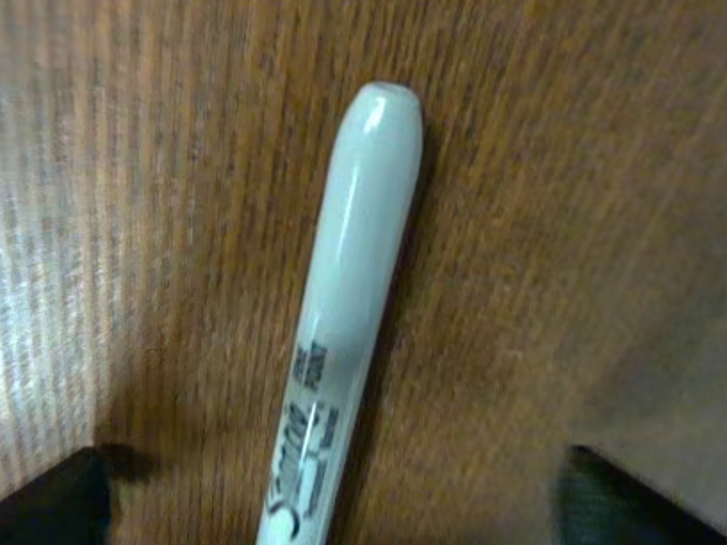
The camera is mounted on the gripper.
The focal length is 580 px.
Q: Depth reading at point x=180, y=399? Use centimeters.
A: 9.5 cm
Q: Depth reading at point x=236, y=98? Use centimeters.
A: 7.4 cm
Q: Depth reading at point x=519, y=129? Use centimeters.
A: 8.1 cm
